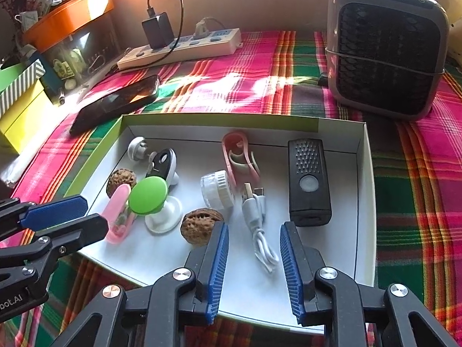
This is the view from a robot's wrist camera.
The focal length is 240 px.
### Which way, right or left in the camera's view, would the wrinkled brown walnut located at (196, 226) move if kicked on the side turned toward the black remote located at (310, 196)? Answer in JSON.
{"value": "left"}

### Hit the black remote from its right side, as seen in the image: would it move toward the picture's middle? Answer in JSON.
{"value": "yes"}

